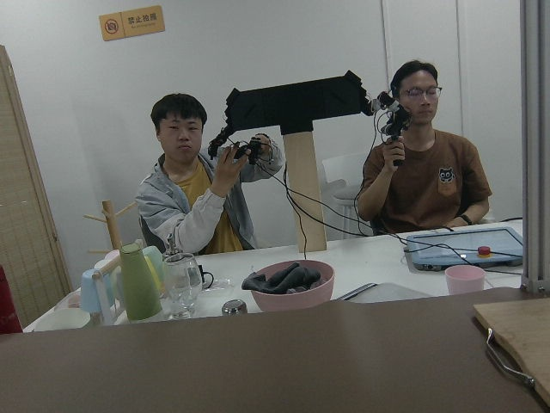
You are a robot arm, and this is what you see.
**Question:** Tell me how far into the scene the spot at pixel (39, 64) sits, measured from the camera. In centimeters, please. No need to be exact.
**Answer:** 256 centimeters.

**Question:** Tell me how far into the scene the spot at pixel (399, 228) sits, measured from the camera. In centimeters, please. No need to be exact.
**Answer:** 167 centimeters.

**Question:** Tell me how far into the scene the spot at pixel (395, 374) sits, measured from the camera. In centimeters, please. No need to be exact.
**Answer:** 52 centimeters.

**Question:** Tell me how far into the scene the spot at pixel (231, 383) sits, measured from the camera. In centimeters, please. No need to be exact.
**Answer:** 55 centimeters.

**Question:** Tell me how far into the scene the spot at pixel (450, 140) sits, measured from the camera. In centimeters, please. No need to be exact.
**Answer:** 158 centimeters.

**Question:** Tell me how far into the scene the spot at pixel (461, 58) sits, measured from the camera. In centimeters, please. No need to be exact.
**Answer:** 236 centimeters.

